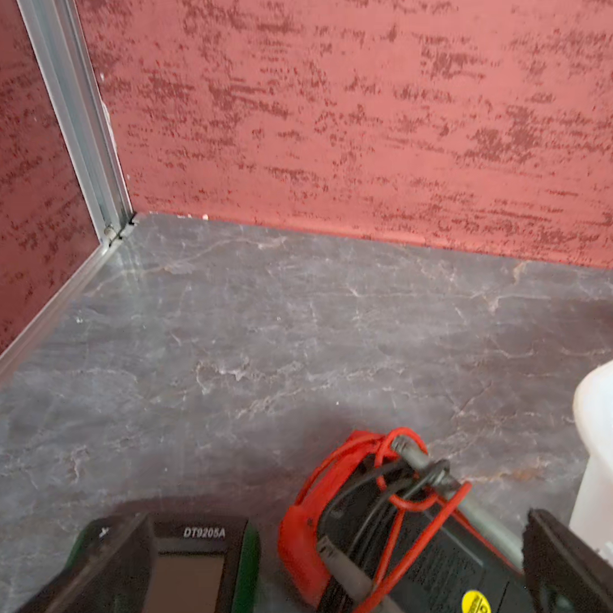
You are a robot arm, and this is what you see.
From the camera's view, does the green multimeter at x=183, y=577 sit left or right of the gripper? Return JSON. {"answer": "left"}
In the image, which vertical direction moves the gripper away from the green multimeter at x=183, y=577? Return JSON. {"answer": "up"}
